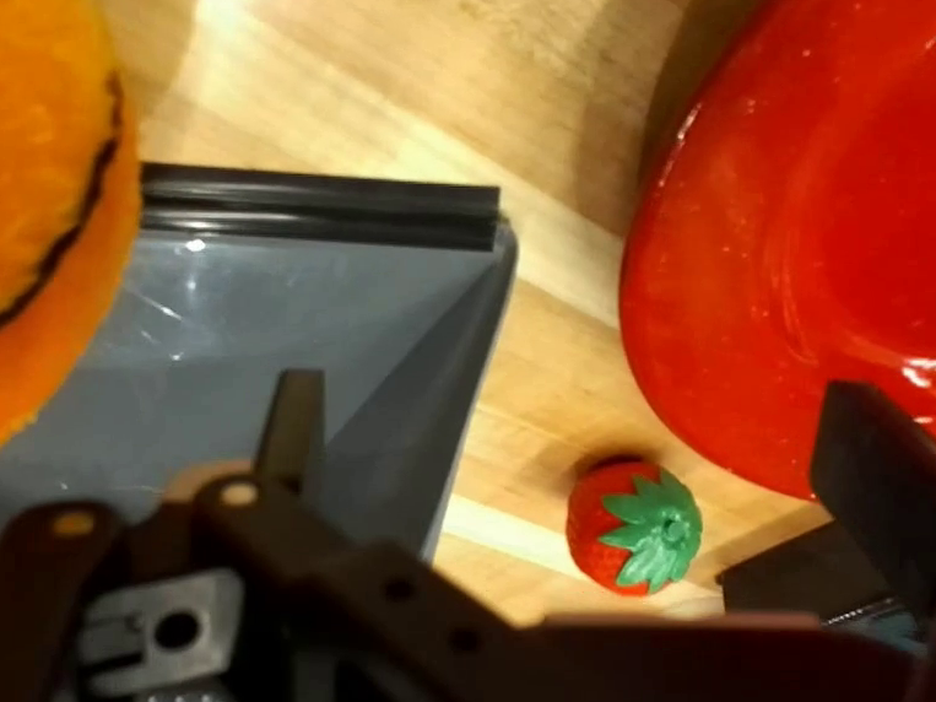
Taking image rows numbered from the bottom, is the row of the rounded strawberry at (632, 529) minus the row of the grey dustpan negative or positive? negative
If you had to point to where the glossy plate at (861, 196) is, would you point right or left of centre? right
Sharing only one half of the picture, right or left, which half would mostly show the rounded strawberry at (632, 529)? right
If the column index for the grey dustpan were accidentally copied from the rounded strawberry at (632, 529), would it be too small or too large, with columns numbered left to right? too large
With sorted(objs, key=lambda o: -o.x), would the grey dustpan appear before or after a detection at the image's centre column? after
